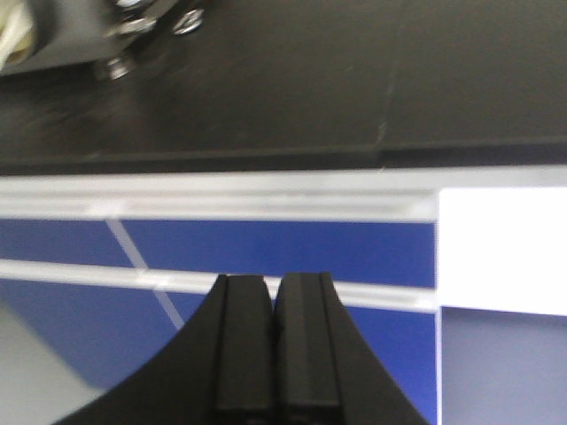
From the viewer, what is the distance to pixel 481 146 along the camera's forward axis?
342mm

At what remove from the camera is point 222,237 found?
21.39 inches

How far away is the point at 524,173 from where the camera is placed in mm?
349

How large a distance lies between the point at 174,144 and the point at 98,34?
238 millimetres

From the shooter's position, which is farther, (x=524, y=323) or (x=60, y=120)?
(x=524, y=323)

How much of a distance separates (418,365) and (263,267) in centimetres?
26.4

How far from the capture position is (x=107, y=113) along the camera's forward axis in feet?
1.825

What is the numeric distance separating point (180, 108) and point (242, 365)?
46.7cm

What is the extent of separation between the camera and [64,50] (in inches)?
23.77

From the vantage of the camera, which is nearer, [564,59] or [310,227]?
[564,59]

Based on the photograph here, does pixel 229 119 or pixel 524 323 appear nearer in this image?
pixel 229 119

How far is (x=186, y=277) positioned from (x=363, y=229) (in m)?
0.289

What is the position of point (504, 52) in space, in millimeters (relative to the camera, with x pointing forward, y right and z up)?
(428, 225, 136)

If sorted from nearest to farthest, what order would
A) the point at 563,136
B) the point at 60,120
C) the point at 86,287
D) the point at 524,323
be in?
the point at 563,136
the point at 60,120
the point at 86,287
the point at 524,323

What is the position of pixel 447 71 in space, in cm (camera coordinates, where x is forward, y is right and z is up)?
(42.9, 17.0, 11.9)

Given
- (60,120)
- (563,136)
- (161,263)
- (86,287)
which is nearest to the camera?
(563,136)

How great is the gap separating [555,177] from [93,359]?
91.9cm

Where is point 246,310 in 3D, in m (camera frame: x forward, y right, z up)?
(0.100, -0.006, -0.027)

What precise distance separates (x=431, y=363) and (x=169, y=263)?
0.387m

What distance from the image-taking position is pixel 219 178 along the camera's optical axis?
0.463 meters

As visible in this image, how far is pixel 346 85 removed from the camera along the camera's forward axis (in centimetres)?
45.9

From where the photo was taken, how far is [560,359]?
1.064 metres

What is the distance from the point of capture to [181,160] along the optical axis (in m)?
0.447
